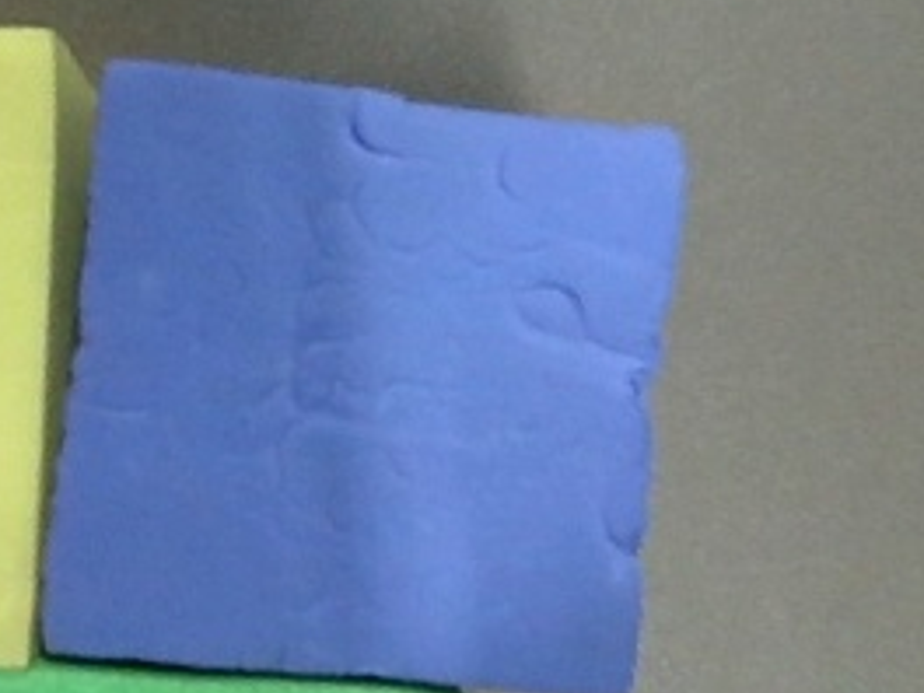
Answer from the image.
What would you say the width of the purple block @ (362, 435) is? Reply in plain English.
The real-world width of the purple block @ (362, 435) is close to 56 millimetres.

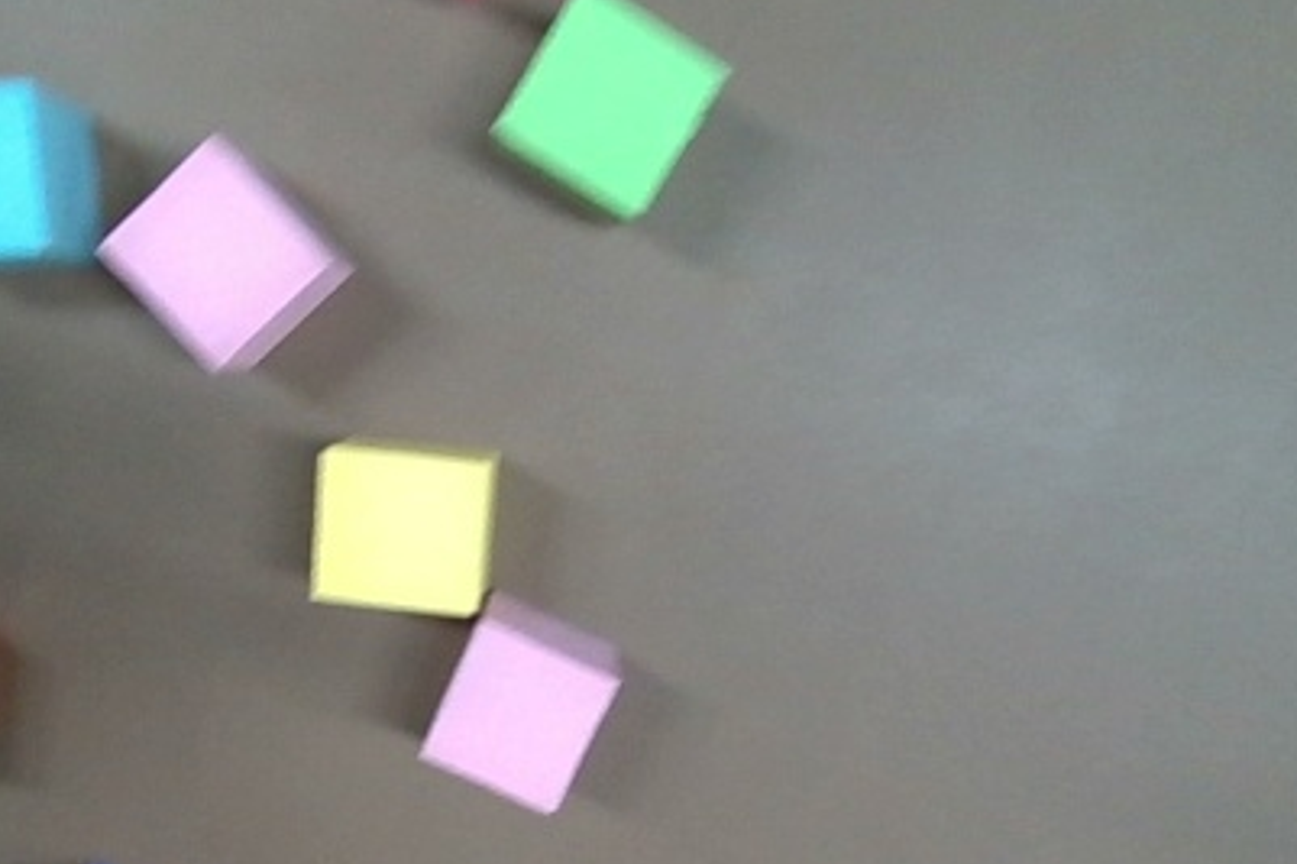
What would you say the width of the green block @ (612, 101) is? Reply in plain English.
The real-world width of the green block @ (612, 101) is close to 61 millimetres.

